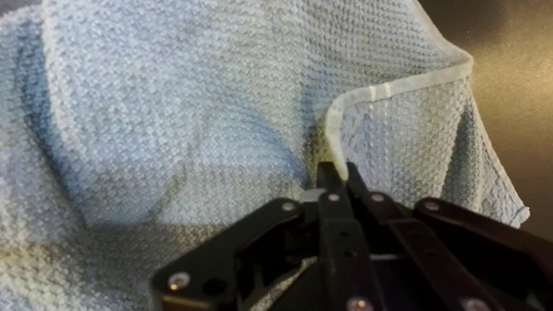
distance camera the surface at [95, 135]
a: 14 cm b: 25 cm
a
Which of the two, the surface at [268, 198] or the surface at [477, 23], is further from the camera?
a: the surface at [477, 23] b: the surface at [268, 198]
a
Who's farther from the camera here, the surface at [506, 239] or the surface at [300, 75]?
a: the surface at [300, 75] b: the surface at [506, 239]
a
